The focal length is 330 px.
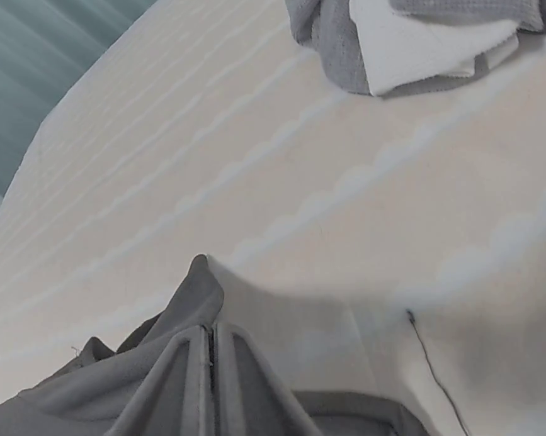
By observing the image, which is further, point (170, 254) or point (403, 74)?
point (170, 254)

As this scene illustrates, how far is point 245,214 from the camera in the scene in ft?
0.80

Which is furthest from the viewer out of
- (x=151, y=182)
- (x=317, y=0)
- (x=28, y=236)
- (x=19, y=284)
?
(x=28, y=236)

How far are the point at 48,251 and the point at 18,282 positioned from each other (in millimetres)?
118

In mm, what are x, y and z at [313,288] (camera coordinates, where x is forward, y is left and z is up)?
(192, -24, -40)

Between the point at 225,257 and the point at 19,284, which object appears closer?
the point at 225,257

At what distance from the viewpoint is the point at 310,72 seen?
0.27 metres

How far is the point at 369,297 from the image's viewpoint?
6.77 inches

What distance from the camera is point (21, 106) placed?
55.06 inches

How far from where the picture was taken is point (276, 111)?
27.5 centimetres

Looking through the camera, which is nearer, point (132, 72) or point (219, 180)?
point (219, 180)

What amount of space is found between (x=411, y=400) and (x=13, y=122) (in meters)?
2.16

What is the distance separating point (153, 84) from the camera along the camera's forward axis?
1.613 ft

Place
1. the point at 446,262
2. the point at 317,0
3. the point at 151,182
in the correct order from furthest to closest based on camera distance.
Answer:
the point at 151,182
the point at 317,0
the point at 446,262

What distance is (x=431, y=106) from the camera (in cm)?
19.1

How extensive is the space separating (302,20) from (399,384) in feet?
0.91

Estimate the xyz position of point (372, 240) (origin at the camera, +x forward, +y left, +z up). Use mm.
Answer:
(183, -55, -13)

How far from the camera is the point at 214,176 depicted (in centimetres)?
28.6

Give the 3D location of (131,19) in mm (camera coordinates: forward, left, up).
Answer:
(1166, 594, 864)

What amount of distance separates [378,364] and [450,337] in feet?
0.12

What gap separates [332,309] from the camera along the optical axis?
181 millimetres

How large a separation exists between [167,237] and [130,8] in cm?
133.2

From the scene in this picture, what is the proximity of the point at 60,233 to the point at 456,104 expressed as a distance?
1.735 ft
